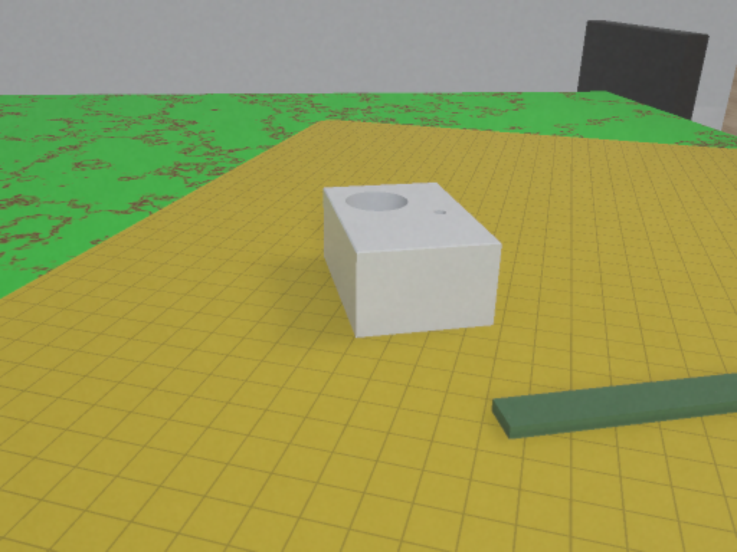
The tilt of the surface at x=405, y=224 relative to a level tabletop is 0 deg.
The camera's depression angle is 24 deg.
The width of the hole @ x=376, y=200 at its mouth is 26mm.
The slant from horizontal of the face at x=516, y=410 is 0 deg.
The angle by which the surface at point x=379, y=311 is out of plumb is 0 deg.
